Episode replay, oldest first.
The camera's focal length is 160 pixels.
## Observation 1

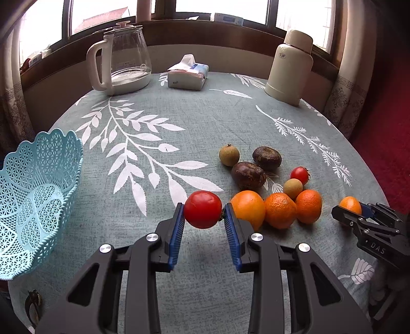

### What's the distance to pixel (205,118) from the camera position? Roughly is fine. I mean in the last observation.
11 inches

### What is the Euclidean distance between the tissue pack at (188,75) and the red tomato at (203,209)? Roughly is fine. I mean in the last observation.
14 inches

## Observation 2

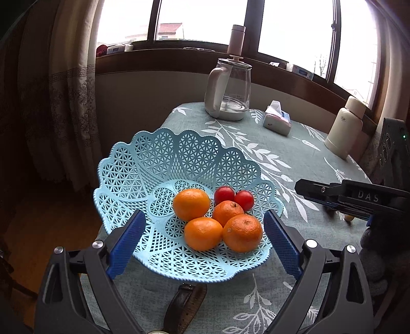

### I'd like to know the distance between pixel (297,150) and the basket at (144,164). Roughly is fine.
16 inches

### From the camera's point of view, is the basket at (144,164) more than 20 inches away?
nope

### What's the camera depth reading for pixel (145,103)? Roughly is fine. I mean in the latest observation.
29 inches

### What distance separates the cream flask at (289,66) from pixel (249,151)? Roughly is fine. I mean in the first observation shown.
13 inches

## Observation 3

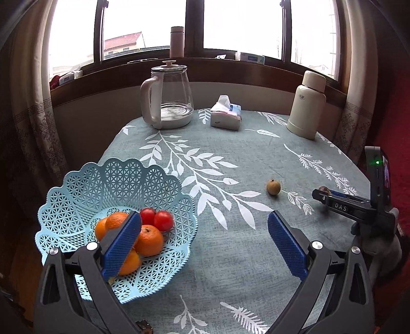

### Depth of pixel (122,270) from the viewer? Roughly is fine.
5 inches

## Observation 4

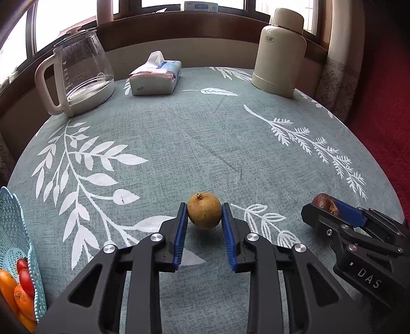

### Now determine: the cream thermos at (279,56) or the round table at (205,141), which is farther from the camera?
the cream thermos

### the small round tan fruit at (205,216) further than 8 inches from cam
nope

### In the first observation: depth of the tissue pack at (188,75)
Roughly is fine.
14 inches

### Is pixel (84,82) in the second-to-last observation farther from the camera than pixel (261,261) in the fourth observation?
yep

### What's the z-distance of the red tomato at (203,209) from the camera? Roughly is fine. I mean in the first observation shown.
4 inches

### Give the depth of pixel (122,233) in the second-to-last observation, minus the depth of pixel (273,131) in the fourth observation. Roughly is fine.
-6 inches

